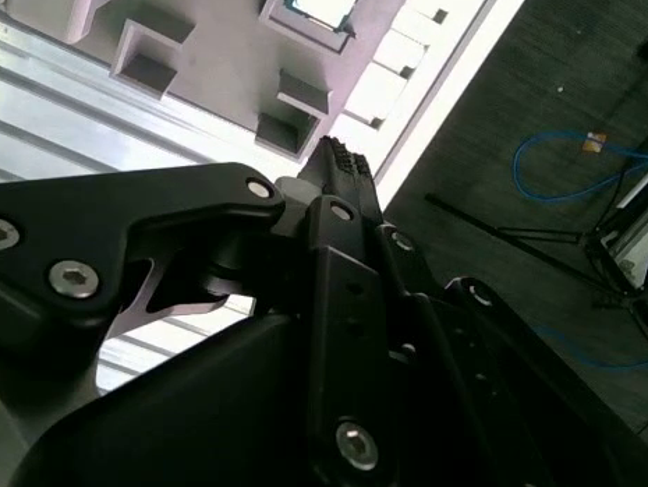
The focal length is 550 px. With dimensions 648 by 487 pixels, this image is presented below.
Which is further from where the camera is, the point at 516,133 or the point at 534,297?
the point at 534,297

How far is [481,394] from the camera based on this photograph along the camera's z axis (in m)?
0.08

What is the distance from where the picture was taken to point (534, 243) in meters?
1.46

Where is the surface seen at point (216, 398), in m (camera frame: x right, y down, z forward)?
(-0.014, 0.020, 0.072)

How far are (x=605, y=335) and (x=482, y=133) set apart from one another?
79.1 cm

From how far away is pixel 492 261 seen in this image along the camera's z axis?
4.958ft

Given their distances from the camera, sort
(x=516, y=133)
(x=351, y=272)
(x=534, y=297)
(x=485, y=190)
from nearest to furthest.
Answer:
(x=351, y=272) → (x=516, y=133) → (x=485, y=190) → (x=534, y=297)

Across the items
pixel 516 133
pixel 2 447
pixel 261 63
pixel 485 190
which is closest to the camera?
pixel 2 447

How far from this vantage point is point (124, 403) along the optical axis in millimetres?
65

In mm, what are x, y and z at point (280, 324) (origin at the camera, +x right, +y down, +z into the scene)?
(-7, 13, 90)

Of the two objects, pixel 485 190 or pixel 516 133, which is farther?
pixel 485 190

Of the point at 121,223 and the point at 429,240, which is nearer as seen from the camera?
the point at 121,223

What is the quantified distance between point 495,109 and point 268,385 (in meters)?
1.29

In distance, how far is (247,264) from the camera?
0.12 m

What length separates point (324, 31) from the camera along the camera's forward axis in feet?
1.07

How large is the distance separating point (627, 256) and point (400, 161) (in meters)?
1.16

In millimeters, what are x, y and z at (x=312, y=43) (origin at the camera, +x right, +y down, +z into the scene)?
(-7, -121, 327)

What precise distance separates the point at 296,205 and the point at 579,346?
177.3cm

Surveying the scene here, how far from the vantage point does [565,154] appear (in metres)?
1.32

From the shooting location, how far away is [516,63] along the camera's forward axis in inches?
47.21

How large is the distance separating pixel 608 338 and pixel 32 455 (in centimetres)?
185.3

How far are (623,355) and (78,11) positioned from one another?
1866 mm

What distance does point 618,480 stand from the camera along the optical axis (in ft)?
0.29
